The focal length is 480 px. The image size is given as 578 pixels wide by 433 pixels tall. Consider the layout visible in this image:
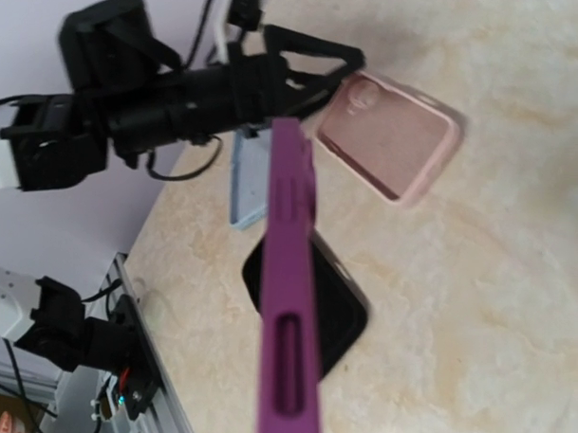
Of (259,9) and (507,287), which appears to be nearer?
(507,287)

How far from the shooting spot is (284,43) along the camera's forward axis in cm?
33.4

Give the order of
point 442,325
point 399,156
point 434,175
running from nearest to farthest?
1. point 442,325
2. point 434,175
3. point 399,156

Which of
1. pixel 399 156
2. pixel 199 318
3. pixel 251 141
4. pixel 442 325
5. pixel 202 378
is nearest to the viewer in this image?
pixel 442 325

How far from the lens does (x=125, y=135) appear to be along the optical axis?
0.373 m

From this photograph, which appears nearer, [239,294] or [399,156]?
[399,156]

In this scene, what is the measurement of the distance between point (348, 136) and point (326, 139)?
0.096 feet

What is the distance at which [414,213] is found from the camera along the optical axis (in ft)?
1.102

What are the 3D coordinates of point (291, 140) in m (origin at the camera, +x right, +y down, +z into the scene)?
(0.001, -0.018, 0.114)

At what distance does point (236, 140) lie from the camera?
567mm

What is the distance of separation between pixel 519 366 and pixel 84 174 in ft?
1.104

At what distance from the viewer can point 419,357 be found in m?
0.290

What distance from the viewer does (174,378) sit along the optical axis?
0.501 meters

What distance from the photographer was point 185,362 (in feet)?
1.621

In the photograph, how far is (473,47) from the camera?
0.348m

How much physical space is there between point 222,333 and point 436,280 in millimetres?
236

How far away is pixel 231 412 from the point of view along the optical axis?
0.408 metres

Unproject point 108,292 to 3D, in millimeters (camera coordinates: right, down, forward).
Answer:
(-257, 108, 661)

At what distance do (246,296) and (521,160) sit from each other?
0.275 m

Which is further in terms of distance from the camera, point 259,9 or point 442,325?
point 259,9

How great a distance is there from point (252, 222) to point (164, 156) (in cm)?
30.2

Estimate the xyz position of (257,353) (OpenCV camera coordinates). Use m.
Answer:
(-0.027, 0.119, 0.410)

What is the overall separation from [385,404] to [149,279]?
0.427 m
